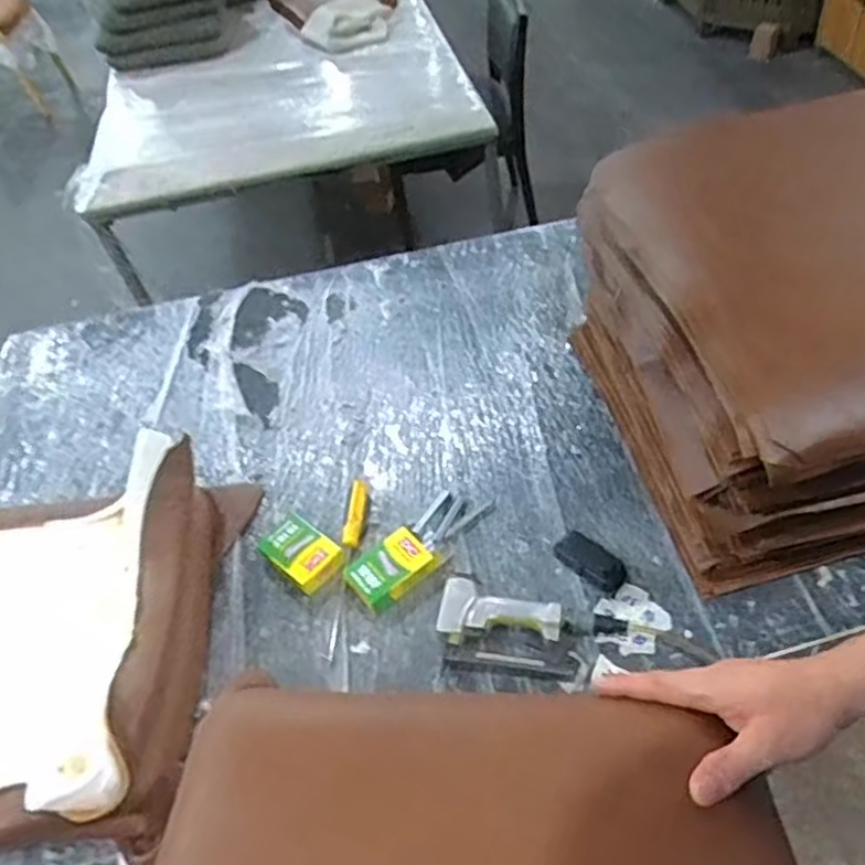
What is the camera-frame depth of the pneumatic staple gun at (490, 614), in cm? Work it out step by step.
Opposite edges: (445, 582), (576, 677)
Actual size parallel to the image plane ~ 22.0 cm
Size in pixels = sqrt((576 - 445)**2 + (677 - 582)**2) = 162 px
Focal length ~ 740 px
Depth = focal length * actual size / size in pixels = 740 * 22.0 / 162 = 100.5 cm
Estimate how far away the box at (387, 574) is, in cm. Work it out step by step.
Opposite edges: (357, 595), (423, 541)
Actual size parallel to the image plane ~ 12.4 cm
Size in pixels = sqrt((423 - 357)**2 + (595 - 541)**2) = 85 px
Depth = focal length * actual size / size in pixels = 740 * 12.4 / 85 = 108.0 cm
